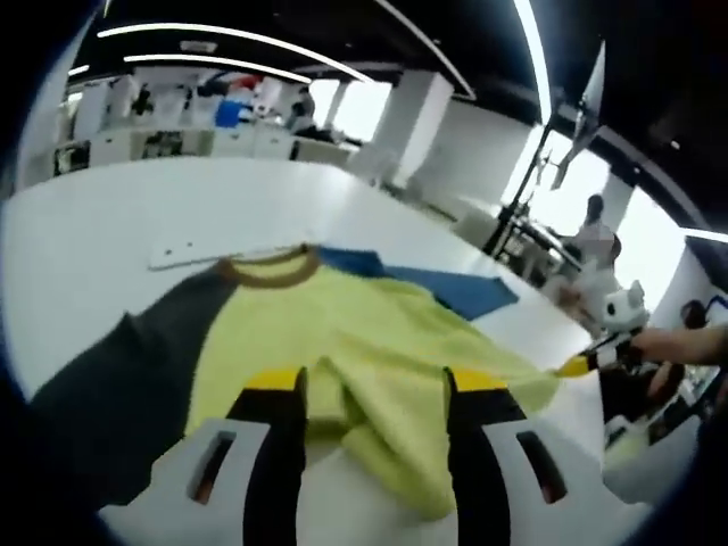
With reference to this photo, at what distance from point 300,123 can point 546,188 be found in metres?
3.243

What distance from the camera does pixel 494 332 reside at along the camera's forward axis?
330 mm

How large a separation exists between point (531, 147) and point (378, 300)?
4792 mm

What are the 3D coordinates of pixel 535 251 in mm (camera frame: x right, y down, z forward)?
(1503, -141, 1884)

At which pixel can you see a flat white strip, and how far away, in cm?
(209, 254), 25.6 cm

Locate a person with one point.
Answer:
(592,229)

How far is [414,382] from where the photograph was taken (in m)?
0.204

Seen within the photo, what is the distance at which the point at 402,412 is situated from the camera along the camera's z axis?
0.172 metres

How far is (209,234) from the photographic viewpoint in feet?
0.941

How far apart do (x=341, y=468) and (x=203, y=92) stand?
6.296 m

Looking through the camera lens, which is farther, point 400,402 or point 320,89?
point 320,89

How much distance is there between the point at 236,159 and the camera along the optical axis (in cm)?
67.8

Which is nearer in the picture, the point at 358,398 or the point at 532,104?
the point at 358,398

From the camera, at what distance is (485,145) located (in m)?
3.876

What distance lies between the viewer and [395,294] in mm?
316

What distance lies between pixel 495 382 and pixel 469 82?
16.385 feet

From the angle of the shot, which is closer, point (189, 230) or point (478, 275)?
point (189, 230)

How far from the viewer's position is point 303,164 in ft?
2.862

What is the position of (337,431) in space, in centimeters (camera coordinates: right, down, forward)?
(-2.6, 11.7, 14.2)
